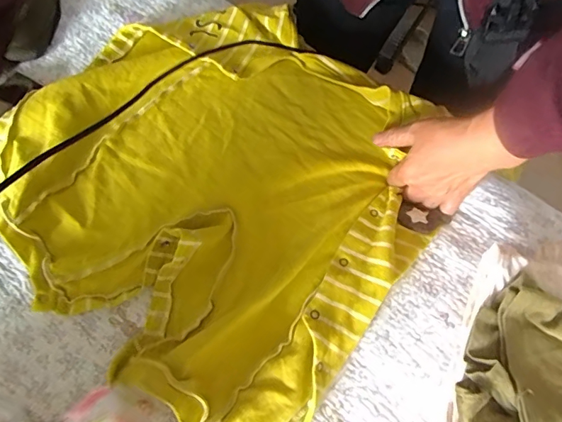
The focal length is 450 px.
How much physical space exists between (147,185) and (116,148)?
6.2 centimetres

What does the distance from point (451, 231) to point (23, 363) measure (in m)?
0.473

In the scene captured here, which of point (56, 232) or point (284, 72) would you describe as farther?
point (284, 72)

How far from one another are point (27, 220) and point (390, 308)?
15.44 inches

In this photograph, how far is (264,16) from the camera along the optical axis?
0.589 metres

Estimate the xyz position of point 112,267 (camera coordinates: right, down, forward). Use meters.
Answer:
(-0.179, 0.060, 0.462)

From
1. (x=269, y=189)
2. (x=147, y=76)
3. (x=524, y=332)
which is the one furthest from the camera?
(x=147, y=76)

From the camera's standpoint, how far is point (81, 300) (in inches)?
17.78

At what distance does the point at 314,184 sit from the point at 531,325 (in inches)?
9.81

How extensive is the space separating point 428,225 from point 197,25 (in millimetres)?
379

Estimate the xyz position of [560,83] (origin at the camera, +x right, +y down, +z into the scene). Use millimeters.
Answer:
(204, -93, 344)

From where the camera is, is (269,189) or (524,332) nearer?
(524,332)

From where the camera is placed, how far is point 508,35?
0.406 metres

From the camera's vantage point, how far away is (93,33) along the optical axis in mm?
587

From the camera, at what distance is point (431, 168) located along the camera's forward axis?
0.449m

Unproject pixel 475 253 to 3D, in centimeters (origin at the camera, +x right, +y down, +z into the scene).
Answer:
(20.8, 4.6, 49.1)

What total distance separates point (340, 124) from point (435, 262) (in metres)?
0.193

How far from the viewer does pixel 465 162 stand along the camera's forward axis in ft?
1.393

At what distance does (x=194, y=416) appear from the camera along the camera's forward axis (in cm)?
36.4

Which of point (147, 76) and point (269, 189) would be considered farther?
point (147, 76)

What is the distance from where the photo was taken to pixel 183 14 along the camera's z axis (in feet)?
1.995

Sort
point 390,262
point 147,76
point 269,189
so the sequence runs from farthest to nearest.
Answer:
point 147,76
point 269,189
point 390,262

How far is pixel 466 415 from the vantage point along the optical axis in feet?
1.187
